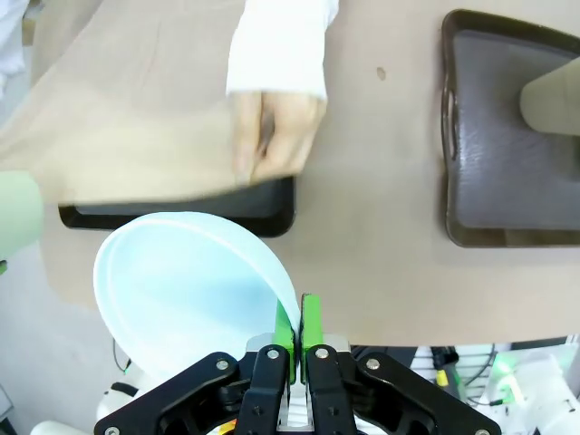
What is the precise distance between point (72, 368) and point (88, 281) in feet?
6.889

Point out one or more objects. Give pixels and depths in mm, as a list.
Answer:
- light blue round bowl (180,281): 166 mm

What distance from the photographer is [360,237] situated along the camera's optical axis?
1.316 feet

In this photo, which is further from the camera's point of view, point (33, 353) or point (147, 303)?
point (33, 353)

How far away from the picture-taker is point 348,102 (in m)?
0.366

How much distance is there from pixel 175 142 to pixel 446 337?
456 mm

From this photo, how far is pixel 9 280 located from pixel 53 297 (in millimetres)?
582

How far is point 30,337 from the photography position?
1.915 meters

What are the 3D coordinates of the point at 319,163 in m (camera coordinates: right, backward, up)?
(0.033, -0.388, 0.071)

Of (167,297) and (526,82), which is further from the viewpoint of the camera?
(526,82)

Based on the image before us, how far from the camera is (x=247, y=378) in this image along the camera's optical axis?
0.324 feet

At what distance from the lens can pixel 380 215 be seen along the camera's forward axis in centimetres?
39.1

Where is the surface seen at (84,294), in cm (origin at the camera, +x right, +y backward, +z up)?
(-37.8, -51.0, -13.0)

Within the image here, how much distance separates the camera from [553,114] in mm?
253

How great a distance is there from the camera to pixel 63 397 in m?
2.016

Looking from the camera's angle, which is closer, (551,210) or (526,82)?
(526,82)

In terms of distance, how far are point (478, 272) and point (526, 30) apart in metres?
0.327

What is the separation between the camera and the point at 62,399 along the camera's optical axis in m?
2.026
